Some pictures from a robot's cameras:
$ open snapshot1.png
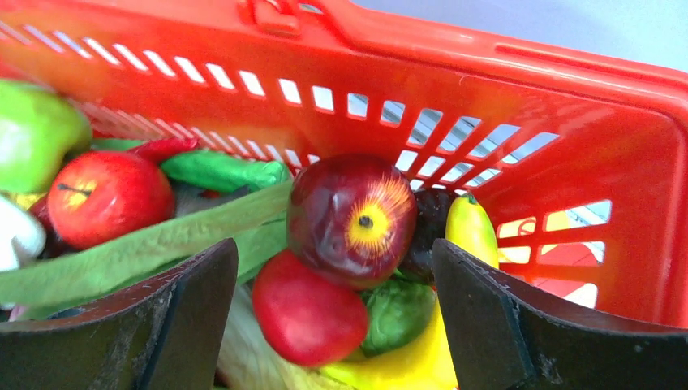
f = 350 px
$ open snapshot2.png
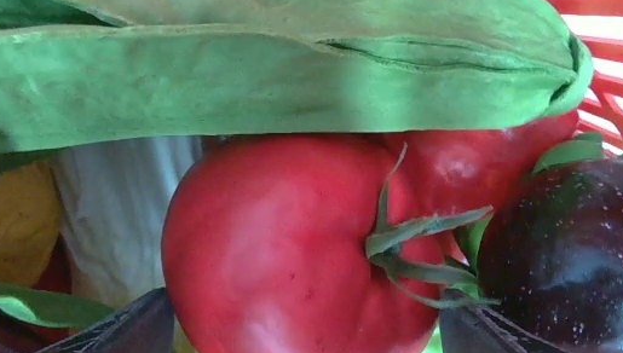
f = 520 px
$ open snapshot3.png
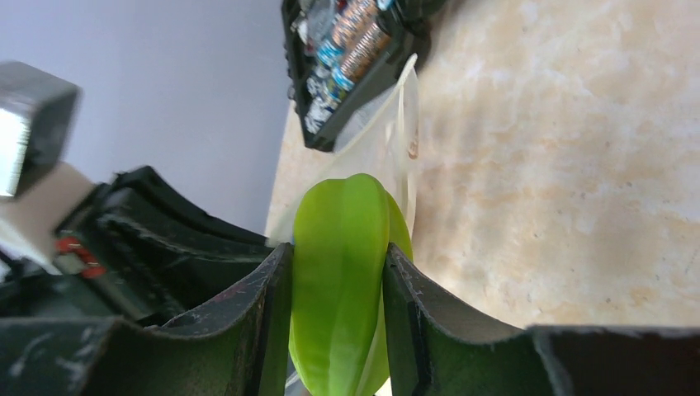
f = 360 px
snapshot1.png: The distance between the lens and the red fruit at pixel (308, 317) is 21.0 centimeters.
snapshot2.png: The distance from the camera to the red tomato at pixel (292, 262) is 11.8 centimeters.
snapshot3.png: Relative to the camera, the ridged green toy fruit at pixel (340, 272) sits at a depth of 12.9 centimeters.
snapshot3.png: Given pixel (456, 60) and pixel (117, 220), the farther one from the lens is pixel (456, 60).
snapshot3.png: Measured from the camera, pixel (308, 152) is 59.7 centimeters away.
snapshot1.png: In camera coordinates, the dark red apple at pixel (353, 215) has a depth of 17.4 centimeters.
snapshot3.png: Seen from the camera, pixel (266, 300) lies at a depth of 8.9 centimeters.
